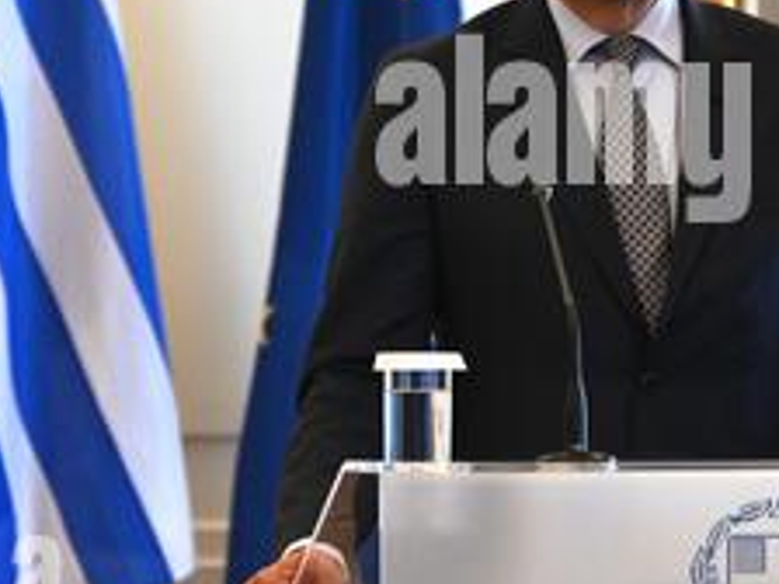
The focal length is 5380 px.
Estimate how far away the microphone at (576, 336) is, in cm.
455.5
